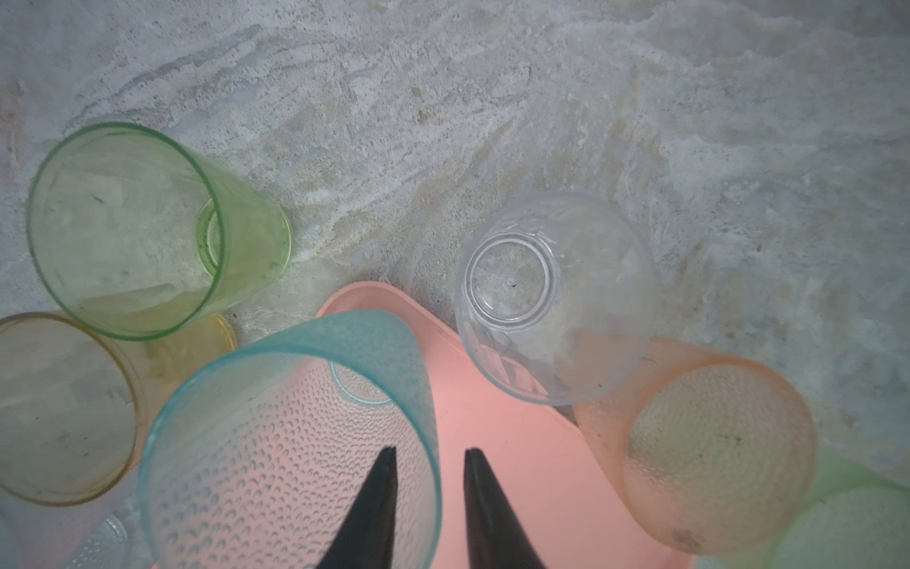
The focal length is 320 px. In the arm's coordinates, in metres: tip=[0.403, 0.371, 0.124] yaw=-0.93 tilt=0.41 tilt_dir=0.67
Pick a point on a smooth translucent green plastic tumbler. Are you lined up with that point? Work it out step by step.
Smooth translucent green plastic tumbler: at (159, 240)
Spot straight below the gripper: (427, 466)
Offset right in the picture ≈ -0.163 m
Offset up in the picture ≈ 0.069 m
Picture right, in the arm's axes = (cos(yaw), sin(yaw)) = (cos(-0.93), sin(-0.93)) = (0.598, -0.802)
Picture up, in the arm's axes = (-sin(yaw), cos(yaw)) = (0.802, 0.598)
Move = offset right × picture right + offset up × picture up = -0.163 × (0.598, -0.802) + 0.069 × (0.802, 0.598) = (-0.042, 0.172) m
New position = tip + move = (0.403, 0.371) + (-0.042, 0.172) = (0.361, 0.543) m
Length of the move = √((-0.042)² + 0.172²) = 0.177 m
Lined up (within 0.02 m)? 0.177 ≥ 0.02, so no
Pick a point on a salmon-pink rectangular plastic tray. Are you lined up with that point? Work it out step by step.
Salmon-pink rectangular plastic tray: at (579, 526)
Spot straight below the gripper: (427, 466)
Offset right in the picture ≈ 0.096 m
Offset up in the picture ≈ -0.100 m
Picture right, in the arm's axes = (cos(yaw), sin(yaw)) = (cos(-0.93), sin(-0.93)) = (0.598, -0.802)
Picture up, in the arm's axes = (-sin(yaw), cos(yaw)) = (0.802, 0.598)
Move = offset right × picture right + offset up × picture up = 0.096 × (0.598, -0.802) + (-0.100) × (0.802, 0.598) = (-0.023, -0.137) m
New position = tip + move = (0.403, 0.371) + (-0.023, -0.137) = (0.380, 0.234) m
Length of the move = √((-0.023)² + (-0.137)²) = 0.139 m
Lined up (within 0.02 m)? 0.139 ≥ 0.02, so no
